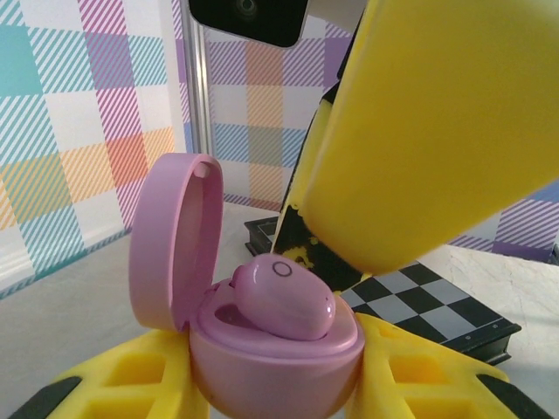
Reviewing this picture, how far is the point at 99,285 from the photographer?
0.491 m

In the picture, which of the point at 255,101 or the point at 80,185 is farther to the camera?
the point at 255,101

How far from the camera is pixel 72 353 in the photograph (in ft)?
1.223

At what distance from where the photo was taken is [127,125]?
2.130 ft

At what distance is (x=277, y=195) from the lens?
2.676 feet

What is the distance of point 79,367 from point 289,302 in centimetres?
4.0

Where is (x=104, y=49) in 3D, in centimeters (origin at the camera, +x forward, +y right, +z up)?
(57.9, -29.0, 27.5)

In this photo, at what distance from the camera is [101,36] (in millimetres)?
570

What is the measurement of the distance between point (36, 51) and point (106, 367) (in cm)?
58.4

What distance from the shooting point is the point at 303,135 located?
28.92 inches

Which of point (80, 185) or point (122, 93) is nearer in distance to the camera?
point (80, 185)

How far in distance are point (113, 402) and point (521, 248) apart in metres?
0.741

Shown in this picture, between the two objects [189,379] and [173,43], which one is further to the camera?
[173,43]

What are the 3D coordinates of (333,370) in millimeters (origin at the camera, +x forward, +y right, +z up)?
(62, 11, -29)

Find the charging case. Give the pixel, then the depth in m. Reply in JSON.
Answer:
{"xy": [271, 367], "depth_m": 0.059}

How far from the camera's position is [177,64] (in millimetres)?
743

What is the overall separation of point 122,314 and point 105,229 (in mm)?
259

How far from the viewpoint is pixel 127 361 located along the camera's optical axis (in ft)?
0.216
